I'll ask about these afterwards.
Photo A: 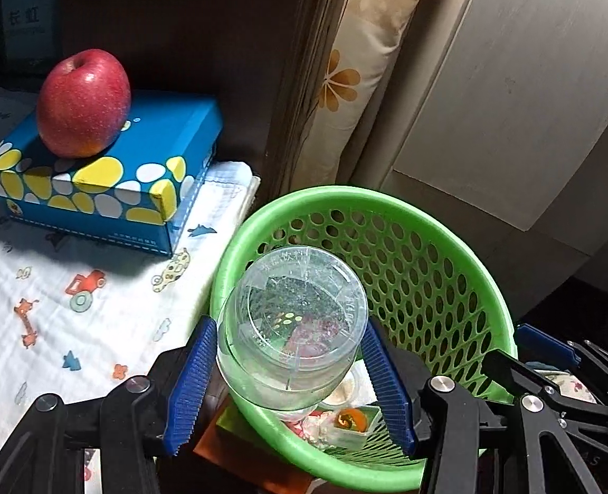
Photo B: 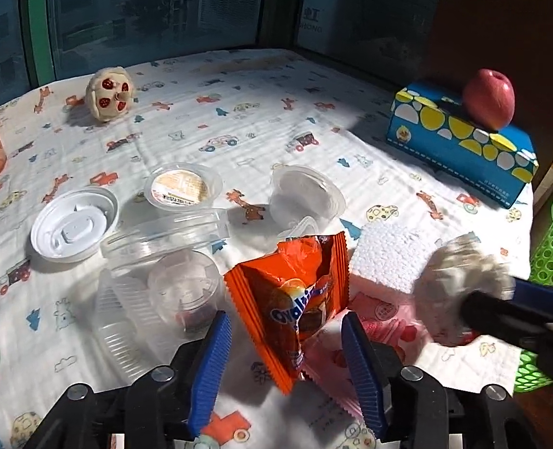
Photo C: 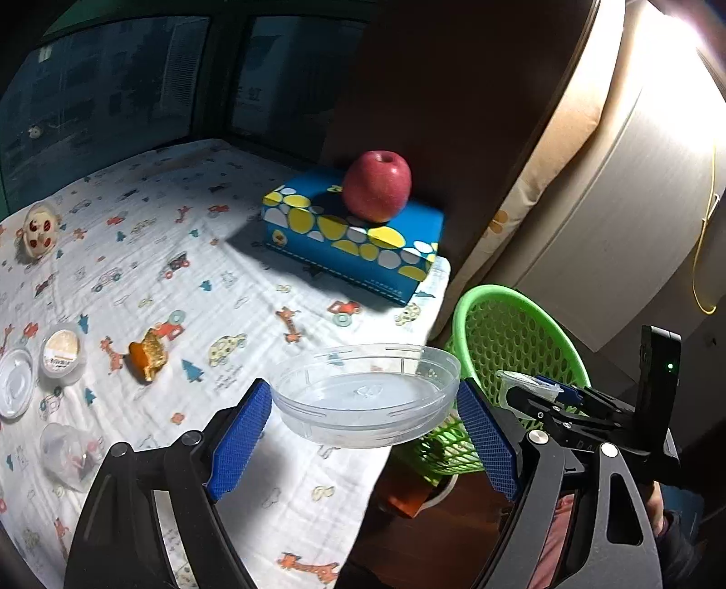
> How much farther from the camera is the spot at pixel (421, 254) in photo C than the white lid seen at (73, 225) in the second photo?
2.7 inches
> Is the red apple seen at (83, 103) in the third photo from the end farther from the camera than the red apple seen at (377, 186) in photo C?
no
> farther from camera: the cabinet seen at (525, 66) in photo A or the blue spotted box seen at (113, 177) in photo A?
the cabinet
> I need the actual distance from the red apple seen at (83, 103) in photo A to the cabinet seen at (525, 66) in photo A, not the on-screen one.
23.2 inches
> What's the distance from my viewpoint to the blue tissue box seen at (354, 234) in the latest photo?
12.2 inches
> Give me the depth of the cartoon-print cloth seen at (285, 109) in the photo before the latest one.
17.9 inches
